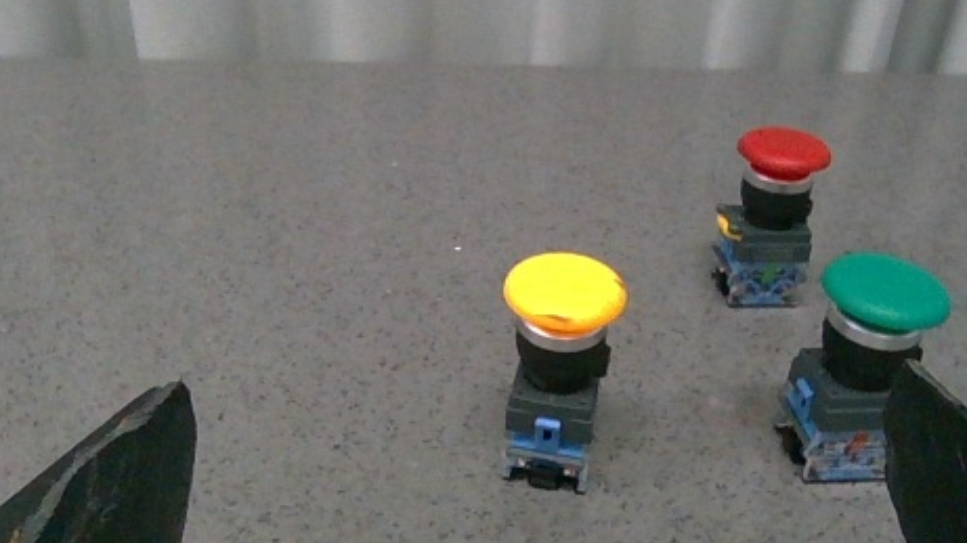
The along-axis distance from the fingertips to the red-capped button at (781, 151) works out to 24 cm.
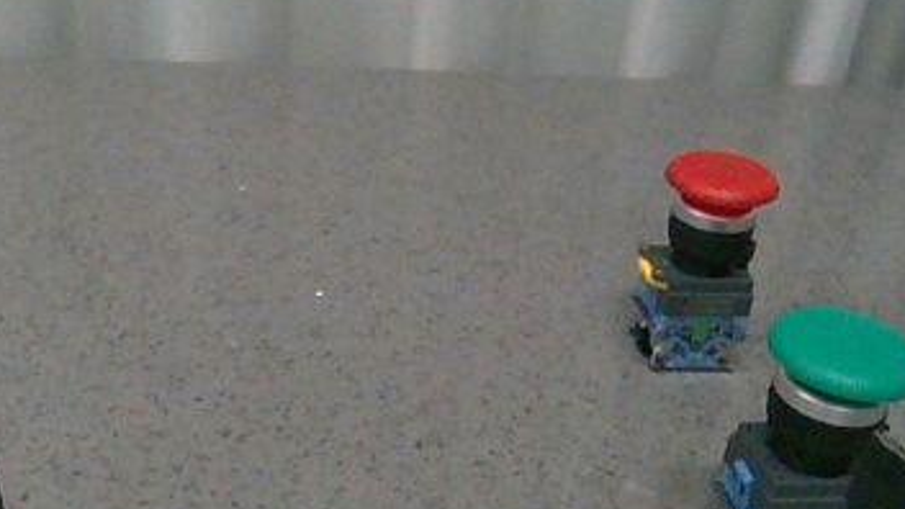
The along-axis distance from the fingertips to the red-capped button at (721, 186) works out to 24 cm.
